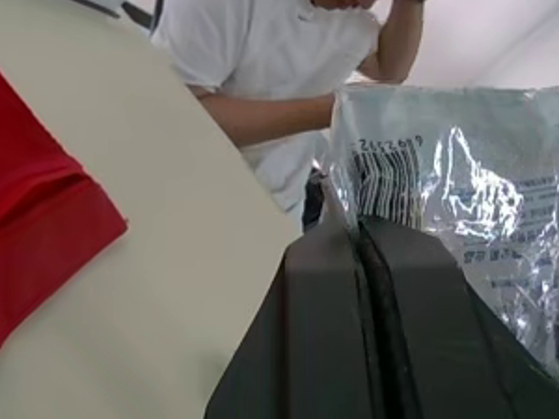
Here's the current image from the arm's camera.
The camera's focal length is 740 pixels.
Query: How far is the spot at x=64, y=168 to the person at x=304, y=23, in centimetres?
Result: 78.5 centimetres
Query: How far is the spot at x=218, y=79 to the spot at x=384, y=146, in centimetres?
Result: 97.6 centimetres
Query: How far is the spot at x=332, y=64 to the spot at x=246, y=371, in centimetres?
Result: 113.0 centimetres
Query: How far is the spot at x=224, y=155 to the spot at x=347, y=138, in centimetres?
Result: 58.6 centimetres
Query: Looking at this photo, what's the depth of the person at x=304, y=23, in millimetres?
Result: 1099 millimetres
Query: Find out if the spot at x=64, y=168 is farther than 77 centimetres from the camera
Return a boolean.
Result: false
